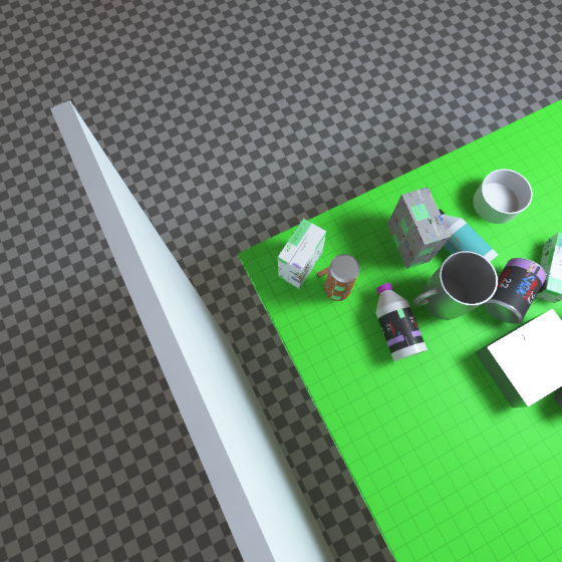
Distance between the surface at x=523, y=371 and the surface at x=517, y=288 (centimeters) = 15.1
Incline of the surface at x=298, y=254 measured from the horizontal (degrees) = 0
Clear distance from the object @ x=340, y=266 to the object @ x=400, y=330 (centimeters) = 4.6
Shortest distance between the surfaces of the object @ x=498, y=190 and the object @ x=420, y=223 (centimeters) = 13.5
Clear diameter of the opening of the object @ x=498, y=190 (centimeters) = 9.6
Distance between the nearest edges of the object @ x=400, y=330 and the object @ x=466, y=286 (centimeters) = 0.8
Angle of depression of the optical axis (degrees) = 72
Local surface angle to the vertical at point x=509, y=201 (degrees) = 90
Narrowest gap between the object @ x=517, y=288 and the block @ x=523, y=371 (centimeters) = 0.7
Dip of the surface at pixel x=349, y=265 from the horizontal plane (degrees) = 1
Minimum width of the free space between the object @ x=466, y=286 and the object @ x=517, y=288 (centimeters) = 1.6
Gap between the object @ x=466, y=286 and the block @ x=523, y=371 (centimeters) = 6.9
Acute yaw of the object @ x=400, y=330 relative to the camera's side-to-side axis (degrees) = 73
